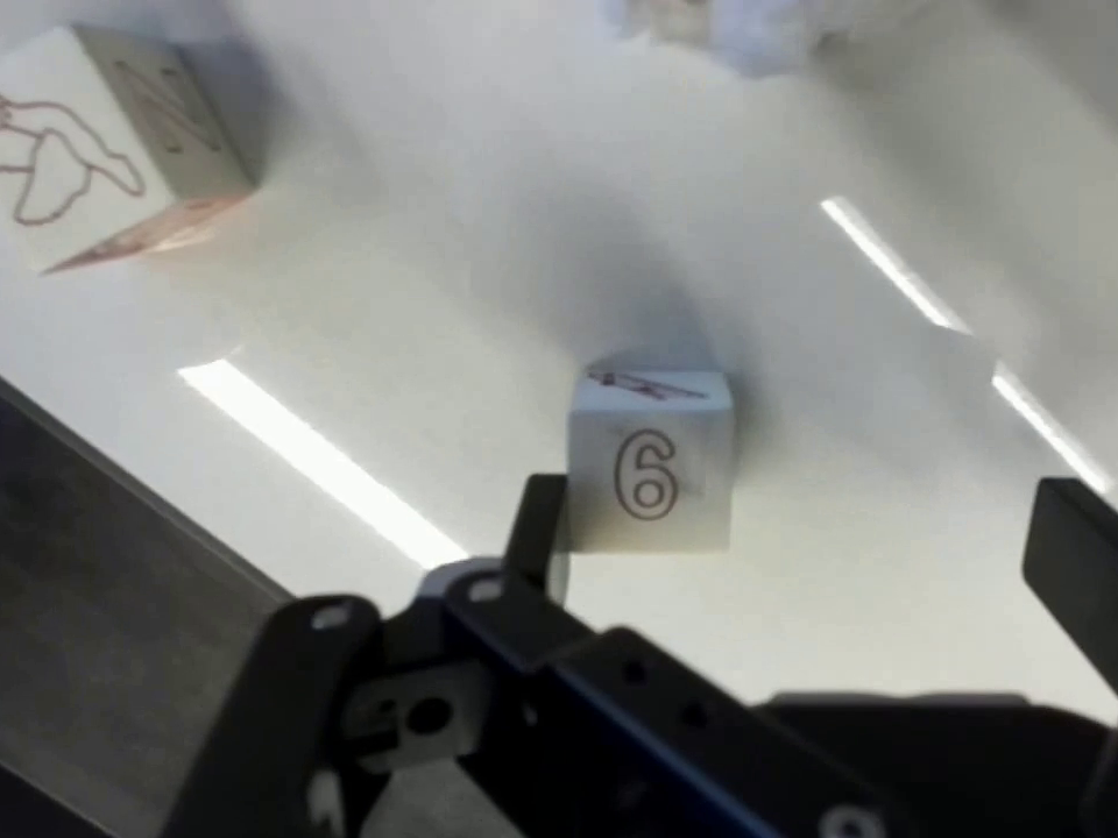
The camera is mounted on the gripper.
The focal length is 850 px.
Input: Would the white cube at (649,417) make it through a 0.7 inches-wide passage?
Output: no
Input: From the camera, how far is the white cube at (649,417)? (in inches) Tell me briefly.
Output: Estimated at 6.1 inches.
